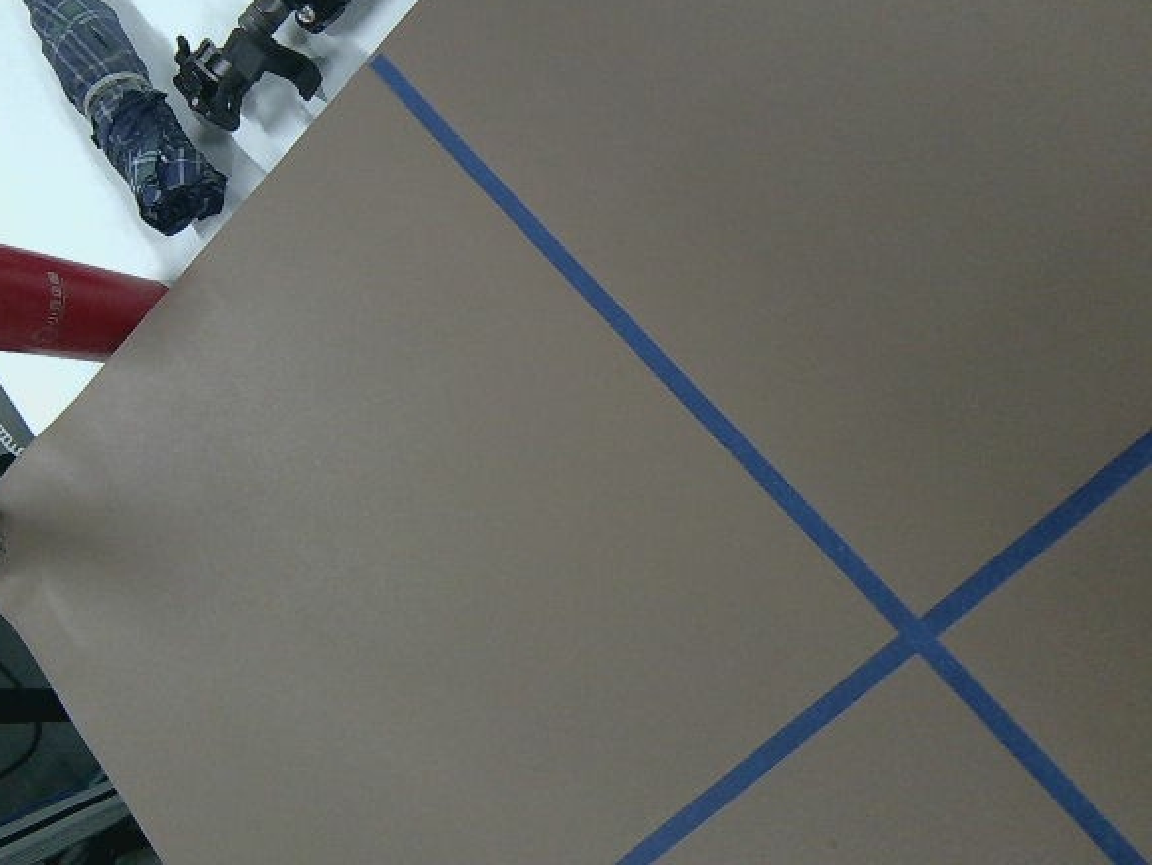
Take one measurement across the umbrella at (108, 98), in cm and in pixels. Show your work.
Real size ≈ 5.0 cm
Edge pixels: (85, 114), (146, 73)
Apparent size = sqrt((146 - 85)^2 + (114 - 73)^2) = 73 px
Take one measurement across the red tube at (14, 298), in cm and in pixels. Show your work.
Real size ≈ 5.8 cm
Edge pixels: (3, 348), (25, 251)
Apparent size = sqrt((25 - 3)^2 + (348 - 251)^2) = 99 px
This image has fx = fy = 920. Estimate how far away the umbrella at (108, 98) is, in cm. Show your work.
Distance = focal length * real size / apparent size = 920 * 5.0 / 73 = 63.0 cm
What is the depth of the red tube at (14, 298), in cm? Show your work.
Distance = focal length * real size / apparent size = 920 * 5.8 / 99 = 53.9 cm
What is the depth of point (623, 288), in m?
0.451
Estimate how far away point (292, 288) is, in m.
0.513
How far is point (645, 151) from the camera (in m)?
0.451
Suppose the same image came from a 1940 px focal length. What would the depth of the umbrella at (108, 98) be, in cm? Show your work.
Distance = focal length * real size / apparent size = 1940 * 5.0 / 73 = 132.9 cm
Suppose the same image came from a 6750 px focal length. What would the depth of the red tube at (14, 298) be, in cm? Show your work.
Distance = focal length * real size / apparent size = 6750 * 5.8 / 99 = 395.5 cm
